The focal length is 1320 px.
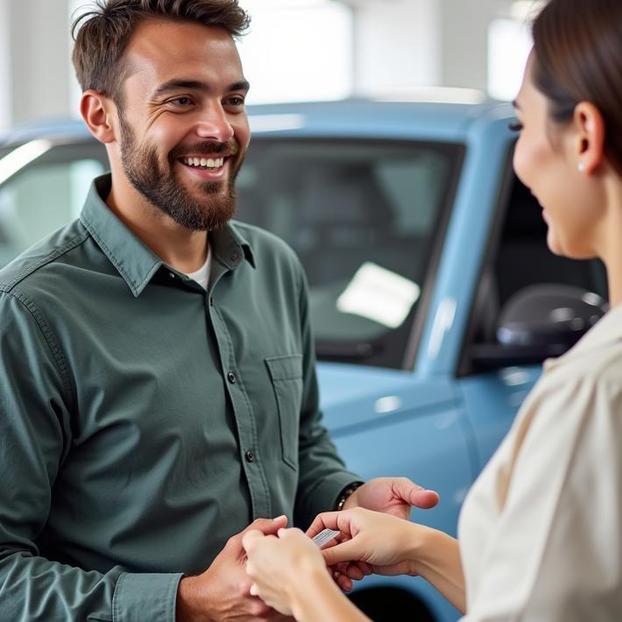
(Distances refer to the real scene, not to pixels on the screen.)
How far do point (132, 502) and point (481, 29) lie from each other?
46.1 feet

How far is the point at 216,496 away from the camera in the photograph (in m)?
1.81

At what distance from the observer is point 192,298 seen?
6.23ft

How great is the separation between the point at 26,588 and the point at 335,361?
1.45m

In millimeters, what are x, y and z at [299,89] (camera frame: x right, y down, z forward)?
(-134, -2496, 14989)

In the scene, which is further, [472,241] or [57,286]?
[472,241]

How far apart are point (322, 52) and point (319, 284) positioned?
12.1 metres

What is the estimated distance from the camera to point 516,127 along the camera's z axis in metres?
1.51

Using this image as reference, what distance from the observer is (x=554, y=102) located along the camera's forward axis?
1.31 meters

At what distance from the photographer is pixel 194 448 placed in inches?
70.4

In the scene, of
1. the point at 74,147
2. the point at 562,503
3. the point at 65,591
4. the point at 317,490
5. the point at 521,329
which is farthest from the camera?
the point at 74,147

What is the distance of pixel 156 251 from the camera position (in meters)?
1.92

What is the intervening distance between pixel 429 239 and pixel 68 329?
5.04ft

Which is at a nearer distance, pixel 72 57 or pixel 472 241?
pixel 72 57

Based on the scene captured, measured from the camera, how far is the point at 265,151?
347cm

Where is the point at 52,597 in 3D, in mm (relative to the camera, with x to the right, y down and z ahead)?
(-317, 350, 1609)

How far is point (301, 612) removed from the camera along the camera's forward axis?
1.38 meters

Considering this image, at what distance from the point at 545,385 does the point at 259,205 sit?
2.30 meters

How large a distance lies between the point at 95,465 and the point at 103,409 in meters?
0.07

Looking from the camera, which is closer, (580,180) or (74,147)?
(580,180)

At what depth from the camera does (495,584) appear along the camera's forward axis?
3.94ft

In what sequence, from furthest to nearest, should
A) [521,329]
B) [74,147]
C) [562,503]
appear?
[74,147], [521,329], [562,503]

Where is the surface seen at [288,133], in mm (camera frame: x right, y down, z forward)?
(-59, -463, 3466)
